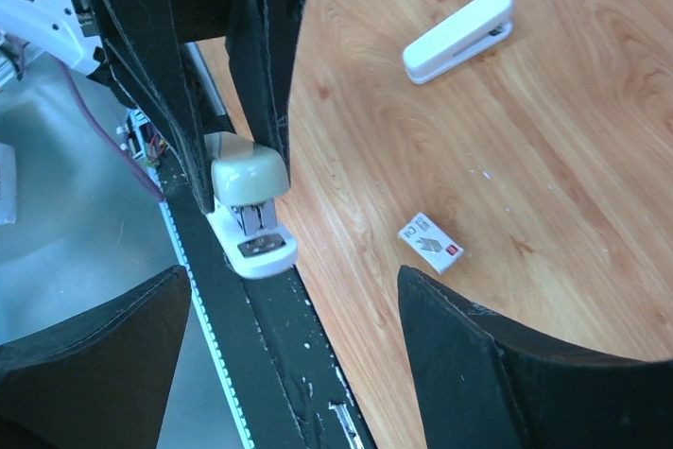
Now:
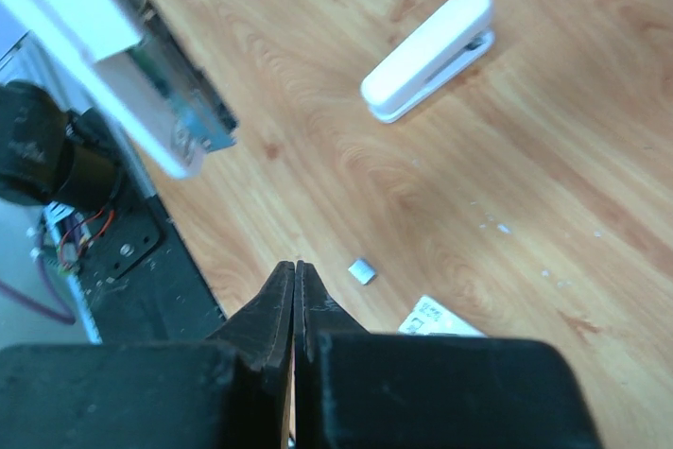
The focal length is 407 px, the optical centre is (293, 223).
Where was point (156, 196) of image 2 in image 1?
[226, 115]
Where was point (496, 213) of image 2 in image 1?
[483, 163]
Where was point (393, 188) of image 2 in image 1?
[412, 134]
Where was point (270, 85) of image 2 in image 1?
[330, 38]
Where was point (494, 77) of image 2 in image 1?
[506, 60]
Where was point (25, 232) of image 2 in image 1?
[115, 129]
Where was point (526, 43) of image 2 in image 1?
[535, 37]
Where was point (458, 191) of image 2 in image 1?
[460, 143]
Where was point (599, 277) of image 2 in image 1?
[543, 216]
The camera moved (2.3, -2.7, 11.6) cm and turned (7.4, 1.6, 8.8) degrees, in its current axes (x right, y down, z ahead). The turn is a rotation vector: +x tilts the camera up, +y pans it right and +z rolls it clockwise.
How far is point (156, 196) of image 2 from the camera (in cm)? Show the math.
Same point in image 1: (226, 115)
Lens distortion: small
Without the rotation = (226, 115) rotated by (-7.4, -1.6, -8.8) degrees = (205, 181)
Shift in x = 205 - 156 = 49 px
Pixels from centre = 205 - 293 = -88 px
Depth = (focal length * move right - pixels from centre * move ahead) / shift = (407 * 2.3 - (-88) * 11.6) / 49 = (936.1 - (-1020.8)) / 49 = 1956.9 / 49 = 39.9 cm
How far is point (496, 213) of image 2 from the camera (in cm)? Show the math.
Same point in image 1: (483, 163)
Lens distortion: small
Without the rotation = (483, 163) rotated by (-7.4, -1.6, -8.8) degrees = (460, 190)
Shift in x = 460 - 496 = -36 px
Pixels from centre = 460 - 293 = 167 px
Depth = (focal length * move right - pixels from centre * move ahead) / shift = (407 * 2.3 - 167 * 11.6) / (-36) = (936.1 - 1937.2) / (-36) = -1001.1 / (-36) = 27.8 cm
